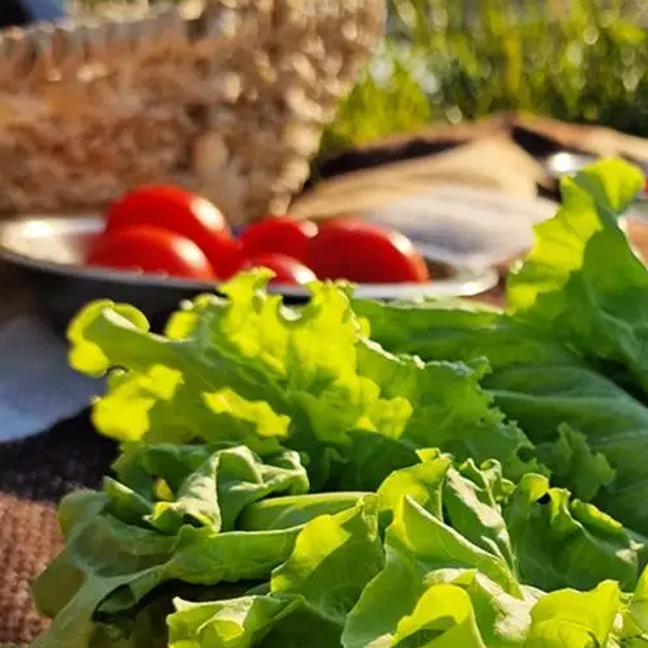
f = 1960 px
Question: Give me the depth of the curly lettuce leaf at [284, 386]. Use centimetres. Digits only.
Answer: 51

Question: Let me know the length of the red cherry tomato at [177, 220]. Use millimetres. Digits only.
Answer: 51

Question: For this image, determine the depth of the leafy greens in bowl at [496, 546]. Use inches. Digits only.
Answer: 18

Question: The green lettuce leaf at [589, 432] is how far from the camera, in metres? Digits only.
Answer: 0.53

